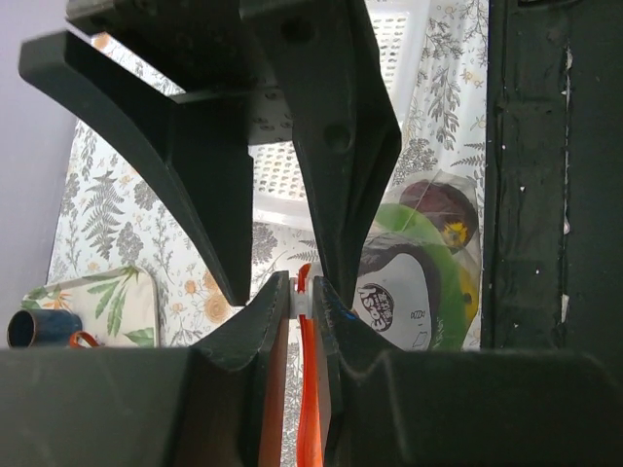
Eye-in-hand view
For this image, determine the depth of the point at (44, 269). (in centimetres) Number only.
69.0
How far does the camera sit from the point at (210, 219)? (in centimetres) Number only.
15.2
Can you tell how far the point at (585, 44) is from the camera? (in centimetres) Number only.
40.8
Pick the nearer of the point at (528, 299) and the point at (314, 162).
point at (314, 162)
